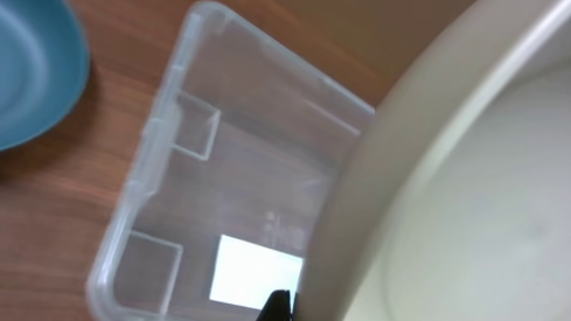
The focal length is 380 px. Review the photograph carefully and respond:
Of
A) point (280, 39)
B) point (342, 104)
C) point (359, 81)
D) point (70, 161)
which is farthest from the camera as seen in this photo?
point (359, 81)

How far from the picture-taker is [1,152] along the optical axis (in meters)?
0.326

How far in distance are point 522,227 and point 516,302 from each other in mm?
33

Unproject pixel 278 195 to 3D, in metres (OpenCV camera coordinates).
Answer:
(-0.008, 0.045, 0.484)

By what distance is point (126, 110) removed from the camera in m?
0.403

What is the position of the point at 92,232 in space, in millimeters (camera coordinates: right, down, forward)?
(-174, 66, 347)

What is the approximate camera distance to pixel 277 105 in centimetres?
44.4

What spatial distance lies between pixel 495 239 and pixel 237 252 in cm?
33.2

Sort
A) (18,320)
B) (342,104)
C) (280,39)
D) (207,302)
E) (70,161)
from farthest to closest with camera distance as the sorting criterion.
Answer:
(280,39), (342,104), (207,302), (70,161), (18,320)

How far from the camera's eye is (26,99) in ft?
1.145

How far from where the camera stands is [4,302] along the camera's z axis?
0.967ft

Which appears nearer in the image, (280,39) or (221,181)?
(221,181)

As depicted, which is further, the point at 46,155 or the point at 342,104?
the point at 342,104

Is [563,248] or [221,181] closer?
[563,248]

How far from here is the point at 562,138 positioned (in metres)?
0.118

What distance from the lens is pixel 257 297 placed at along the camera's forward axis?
0.422 m

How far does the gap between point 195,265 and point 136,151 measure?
0.434 feet

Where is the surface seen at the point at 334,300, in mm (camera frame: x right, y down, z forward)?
(9, 25, 66)

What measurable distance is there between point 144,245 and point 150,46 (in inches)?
8.89

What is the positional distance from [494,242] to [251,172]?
361 millimetres

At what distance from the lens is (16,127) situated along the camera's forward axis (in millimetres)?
335

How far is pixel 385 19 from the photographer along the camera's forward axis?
0.606 meters

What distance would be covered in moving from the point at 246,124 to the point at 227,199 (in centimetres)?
10.2
